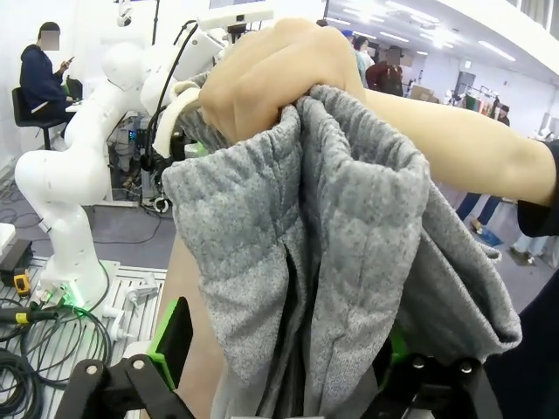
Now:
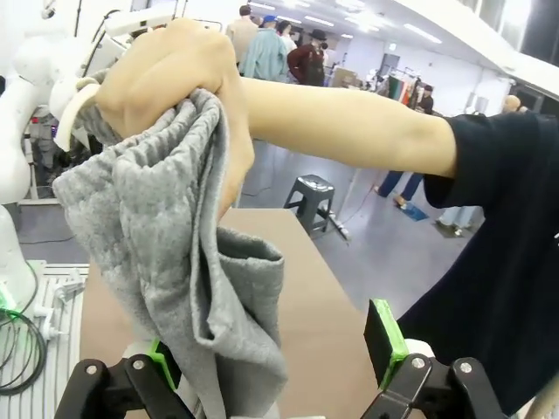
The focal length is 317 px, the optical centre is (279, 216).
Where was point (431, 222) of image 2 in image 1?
[505, 248]
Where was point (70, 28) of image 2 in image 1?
[147, 36]
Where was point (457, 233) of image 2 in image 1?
[529, 261]
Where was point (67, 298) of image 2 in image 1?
[139, 302]
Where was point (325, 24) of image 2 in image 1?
[400, 40]
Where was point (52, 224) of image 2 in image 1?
[126, 226]
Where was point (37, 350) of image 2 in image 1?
[103, 349]
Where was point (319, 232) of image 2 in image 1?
hidden
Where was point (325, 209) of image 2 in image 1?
hidden
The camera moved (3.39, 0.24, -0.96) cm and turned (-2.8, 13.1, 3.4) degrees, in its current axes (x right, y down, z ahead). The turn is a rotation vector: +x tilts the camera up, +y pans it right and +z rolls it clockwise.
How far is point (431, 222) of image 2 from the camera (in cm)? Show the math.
In image 1: (505, 248)
Lens distortion: too large to triangulate
Depth by eye ≈ 323.7 cm
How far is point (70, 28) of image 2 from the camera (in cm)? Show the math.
In image 1: (147, 36)
Lens distortion: too large to triangulate
Depth by eye ≈ 183.6 cm
